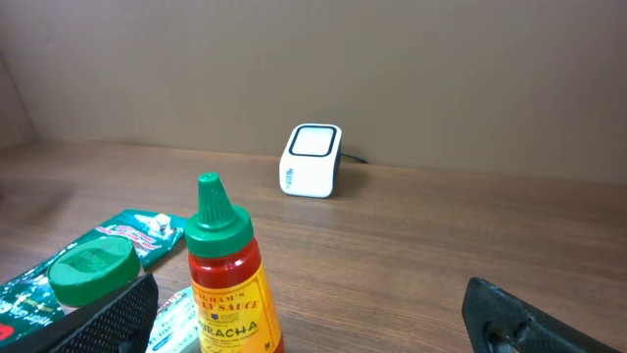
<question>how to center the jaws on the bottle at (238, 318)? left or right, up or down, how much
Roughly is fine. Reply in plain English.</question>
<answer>5 centimetres to the left and 9 centimetres down, then it's aligned.</answer>
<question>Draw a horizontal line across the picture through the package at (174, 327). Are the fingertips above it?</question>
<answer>Yes.</answer>
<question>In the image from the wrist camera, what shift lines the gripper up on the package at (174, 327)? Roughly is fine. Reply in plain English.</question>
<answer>Adjust 11 centimetres to the left and 15 centimetres down.</answer>
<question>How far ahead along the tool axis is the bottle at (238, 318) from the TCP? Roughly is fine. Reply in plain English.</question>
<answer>Something like 7 centimetres.</answer>
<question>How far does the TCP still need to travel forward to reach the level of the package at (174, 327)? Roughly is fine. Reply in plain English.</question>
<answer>11 centimetres.</answer>
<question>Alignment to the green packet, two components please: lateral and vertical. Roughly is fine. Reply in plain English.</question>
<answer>Go 28 centimetres to the left and 18 centimetres down.</answer>
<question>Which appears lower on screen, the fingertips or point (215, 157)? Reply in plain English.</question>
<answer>The fingertips are lower in the picture.</answer>
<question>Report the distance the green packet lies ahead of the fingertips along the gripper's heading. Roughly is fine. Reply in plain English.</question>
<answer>Approximately 16 centimetres.</answer>
